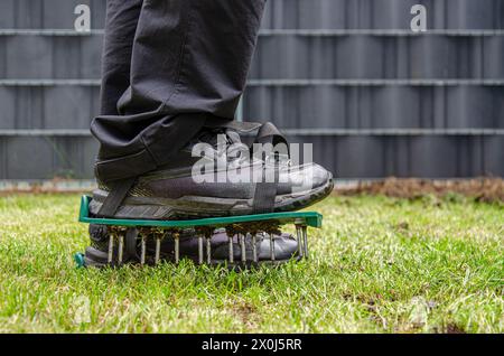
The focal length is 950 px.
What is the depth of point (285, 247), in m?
1.243
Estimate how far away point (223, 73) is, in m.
1.168
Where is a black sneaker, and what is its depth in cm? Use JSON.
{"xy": [220, 195], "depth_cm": 117.5}
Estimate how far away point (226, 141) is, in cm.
120.8
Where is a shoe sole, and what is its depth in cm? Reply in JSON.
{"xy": [204, 205], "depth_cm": 117.7}
